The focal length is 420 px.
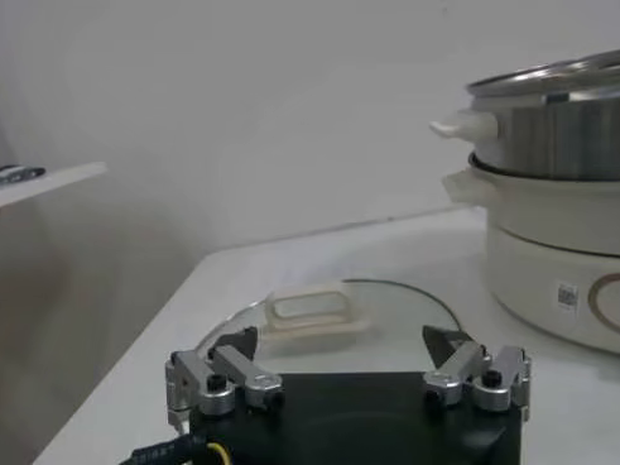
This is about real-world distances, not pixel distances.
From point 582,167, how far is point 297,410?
0.26m

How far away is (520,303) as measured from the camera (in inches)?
14.74

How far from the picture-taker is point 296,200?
760 millimetres

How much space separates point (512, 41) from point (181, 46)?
1.757ft

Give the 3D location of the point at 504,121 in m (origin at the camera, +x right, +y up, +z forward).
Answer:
(0.158, 0.089, 0.332)

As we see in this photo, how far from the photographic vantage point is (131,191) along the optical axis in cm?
78.9

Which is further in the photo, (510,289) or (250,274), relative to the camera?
(250,274)

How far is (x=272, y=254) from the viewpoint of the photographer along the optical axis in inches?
28.04

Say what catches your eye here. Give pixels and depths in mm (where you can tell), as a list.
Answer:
- steamer (619,120): 256 mm
- cover (328,296)

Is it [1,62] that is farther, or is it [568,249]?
[1,62]

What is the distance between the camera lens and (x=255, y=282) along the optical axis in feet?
2.02

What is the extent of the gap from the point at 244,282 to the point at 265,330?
0.18m

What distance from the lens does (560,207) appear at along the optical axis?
308 millimetres

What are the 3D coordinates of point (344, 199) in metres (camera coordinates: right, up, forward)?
(0.062, 0.060, 0.750)

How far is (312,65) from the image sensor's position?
0.69 m

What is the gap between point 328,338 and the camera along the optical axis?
431 millimetres

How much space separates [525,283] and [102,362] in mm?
891

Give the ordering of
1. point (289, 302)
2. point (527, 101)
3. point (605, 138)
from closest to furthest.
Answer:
point (605, 138) < point (527, 101) < point (289, 302)
